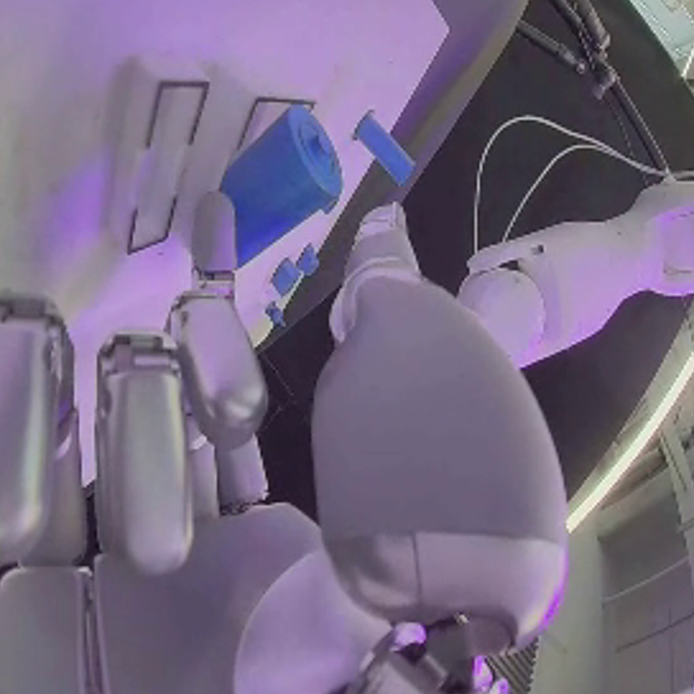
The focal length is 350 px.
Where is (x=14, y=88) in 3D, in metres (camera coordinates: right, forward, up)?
(-0.072, 0.043, 0.046)

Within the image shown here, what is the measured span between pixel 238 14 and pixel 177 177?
50 millimetres

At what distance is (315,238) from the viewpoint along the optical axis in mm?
332

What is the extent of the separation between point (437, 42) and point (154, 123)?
278 millimetres

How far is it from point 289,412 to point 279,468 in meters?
0.15

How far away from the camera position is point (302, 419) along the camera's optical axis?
1.09 m

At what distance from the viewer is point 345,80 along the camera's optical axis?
6.86 inches

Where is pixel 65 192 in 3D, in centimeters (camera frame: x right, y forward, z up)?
(-8.3, 7.5, 3.6)

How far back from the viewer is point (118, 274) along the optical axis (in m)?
0.13

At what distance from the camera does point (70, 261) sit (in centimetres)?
9.5

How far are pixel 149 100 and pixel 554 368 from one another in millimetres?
1092

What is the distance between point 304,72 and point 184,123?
7.4 cm

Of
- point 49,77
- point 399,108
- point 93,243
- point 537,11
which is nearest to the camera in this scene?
point 49,77

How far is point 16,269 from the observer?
2.91 inches

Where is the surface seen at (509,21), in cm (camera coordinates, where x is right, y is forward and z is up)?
(28.8, 44.0, 40.5)

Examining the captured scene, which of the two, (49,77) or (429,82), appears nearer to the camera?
(49,77)

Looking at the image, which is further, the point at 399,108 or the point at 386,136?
the point at 399,108

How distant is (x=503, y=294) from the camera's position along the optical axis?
32.6 centimetres

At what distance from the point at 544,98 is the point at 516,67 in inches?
2.87

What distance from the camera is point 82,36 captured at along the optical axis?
0.168 feet

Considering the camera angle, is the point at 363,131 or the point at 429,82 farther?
the point at 429,82

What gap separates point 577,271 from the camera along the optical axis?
12.91 inches

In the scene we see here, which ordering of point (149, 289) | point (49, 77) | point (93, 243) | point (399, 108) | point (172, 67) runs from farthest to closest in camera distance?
point (399, 108) > point (149, 289) > point (93, 243) > point (172, 67) > point (49, 77)
